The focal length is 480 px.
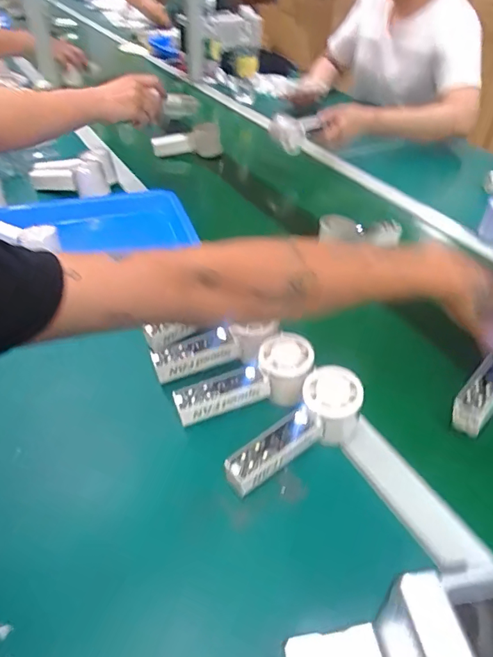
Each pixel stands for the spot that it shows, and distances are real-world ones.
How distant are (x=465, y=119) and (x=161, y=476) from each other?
96.5 cm

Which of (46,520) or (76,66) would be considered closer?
(46,520)

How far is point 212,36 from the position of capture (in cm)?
162.6

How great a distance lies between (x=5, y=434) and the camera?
0.58 metres

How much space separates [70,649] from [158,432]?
237mm

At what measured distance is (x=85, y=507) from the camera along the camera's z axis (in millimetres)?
571

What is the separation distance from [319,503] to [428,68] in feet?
4.01

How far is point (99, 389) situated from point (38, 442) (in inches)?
3.73

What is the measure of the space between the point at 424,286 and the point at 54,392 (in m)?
0.46

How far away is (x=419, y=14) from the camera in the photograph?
51.61 inches

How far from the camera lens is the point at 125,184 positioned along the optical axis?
102.5 cm

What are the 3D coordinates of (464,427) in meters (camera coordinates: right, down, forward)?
(0.216, 0.098, 0.477)

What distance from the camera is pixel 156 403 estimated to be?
61.6 centimetres

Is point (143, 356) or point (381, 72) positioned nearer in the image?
point (143, 356)

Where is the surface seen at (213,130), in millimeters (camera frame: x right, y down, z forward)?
(-76, -460, 1118)

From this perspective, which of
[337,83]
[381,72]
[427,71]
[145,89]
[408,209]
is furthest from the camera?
[337,83]

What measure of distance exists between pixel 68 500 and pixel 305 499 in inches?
10.97

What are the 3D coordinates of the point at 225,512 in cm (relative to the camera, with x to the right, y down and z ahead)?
(-2.5, 21.8, 57.1)

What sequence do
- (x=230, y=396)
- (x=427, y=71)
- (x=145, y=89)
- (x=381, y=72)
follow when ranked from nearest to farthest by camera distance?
(x=230, y=396) → (x=145, y=89) → (x=427, y=71) → (x=381, y=72)

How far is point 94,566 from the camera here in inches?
21.18

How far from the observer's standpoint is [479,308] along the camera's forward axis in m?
0.45

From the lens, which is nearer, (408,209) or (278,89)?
(408,209)

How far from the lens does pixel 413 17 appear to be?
1.32 meters
